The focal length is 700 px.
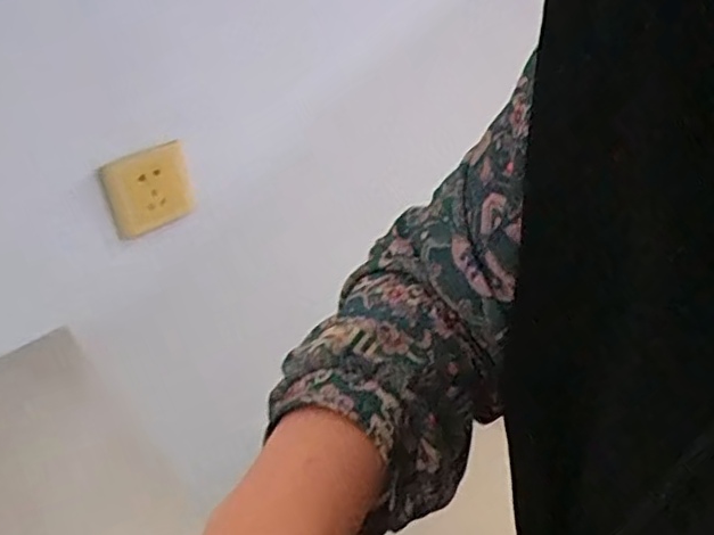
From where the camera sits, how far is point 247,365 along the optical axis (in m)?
0.95

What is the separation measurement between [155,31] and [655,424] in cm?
41.4

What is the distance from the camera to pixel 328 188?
0.87 m

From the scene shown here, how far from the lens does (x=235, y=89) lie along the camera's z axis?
637mm

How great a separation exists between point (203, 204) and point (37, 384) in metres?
0.38

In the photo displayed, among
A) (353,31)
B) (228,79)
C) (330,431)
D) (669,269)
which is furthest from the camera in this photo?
(353,31)

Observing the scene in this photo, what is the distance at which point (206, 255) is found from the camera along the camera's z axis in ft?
2.78

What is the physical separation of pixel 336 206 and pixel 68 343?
0.50 meters

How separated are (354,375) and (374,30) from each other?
1.686 ft

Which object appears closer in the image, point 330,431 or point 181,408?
point 330,431

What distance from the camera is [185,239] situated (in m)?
0.81

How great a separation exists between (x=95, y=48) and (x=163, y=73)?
9.0cm

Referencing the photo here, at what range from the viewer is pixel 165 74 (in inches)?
22.10

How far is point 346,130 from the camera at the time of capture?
0.82m

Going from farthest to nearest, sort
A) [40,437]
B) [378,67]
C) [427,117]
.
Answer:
[427,117] > [378,67] > [40,437]

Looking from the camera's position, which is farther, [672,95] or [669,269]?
[669,269]

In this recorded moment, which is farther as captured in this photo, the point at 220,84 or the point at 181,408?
the point at 181,408

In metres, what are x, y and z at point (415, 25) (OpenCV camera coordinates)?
(0.066, -0.276, 0.792)

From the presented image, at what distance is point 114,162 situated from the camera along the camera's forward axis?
2.235 feet

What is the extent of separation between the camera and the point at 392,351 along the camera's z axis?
0.33 m

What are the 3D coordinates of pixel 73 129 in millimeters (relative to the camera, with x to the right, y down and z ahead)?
(-231, -113, 579)

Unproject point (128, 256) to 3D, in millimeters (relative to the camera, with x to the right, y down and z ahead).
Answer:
(-252, -12, 778)

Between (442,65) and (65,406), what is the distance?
61.5 cm
